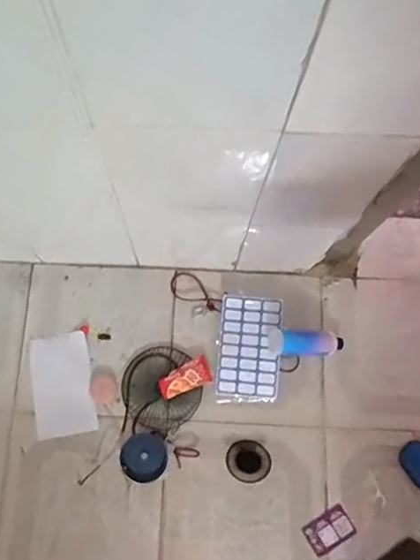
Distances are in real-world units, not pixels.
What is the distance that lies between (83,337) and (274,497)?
0.469 meters

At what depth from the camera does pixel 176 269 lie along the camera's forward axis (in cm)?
105.0

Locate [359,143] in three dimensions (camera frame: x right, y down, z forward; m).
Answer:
(0.159, -0.146, 0.553)

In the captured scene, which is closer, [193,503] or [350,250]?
[193,503]

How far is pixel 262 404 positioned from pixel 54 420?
39.5cm

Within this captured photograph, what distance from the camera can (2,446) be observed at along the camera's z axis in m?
0.961

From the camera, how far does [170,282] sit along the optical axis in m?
1.049

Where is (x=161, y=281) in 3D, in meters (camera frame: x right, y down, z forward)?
(-0.101, 0.003, 1.046)

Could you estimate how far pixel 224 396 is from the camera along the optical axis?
990 mm

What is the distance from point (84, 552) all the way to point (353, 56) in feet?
2.957

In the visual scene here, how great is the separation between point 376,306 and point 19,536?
0.805 m

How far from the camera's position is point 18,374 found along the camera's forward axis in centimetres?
100.5

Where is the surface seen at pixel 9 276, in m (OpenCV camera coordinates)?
(-0.419, -0.008, 1.046)

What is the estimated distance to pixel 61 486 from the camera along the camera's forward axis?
0.935 meters

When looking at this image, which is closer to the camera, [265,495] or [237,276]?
[265,495]

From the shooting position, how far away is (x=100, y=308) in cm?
102.7

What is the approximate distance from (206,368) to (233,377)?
0.055 meters

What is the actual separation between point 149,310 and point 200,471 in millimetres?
321

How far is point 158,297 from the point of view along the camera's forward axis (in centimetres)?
104.0

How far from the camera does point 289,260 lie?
40.11 inches

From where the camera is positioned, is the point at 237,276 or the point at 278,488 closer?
the point at 278,488
